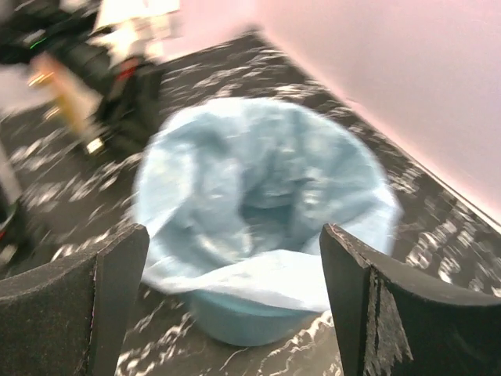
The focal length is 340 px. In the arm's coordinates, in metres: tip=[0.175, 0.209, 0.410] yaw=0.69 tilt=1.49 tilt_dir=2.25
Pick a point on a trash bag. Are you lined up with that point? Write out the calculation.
Trash bag: pixel (257, 172)
Spot straight below the gripper: (225, 370)
Error right in the picture ≈ 0.032 m
Error up in the picture ≈ 0.186 m
Picture right, in the arm's axes = (cos(yaw), sin(yaw)) = (cos(0.69), sin(0.69)) = (0.771, 0.637)
Picture up, in the arm's axes = (-sin(yaw), cos(yaw)) = (-0.637, 0.771)
Move = error right * picture right + error up * picture up = 0.032 * (0.771, 0.637) + 0.186 * (-0.637, 0.771) = (-0.094, 0.164) m
New position = tip + move = (0.175, 0.209) + (-0.094, 0.164) = (0.081, 0.373) m
Length of the move = sqrt((-0.094)^2 + 0.164^2) = 0.189 m
Lined up (within 0.02 m)? 0.189 >= 0.02, so no
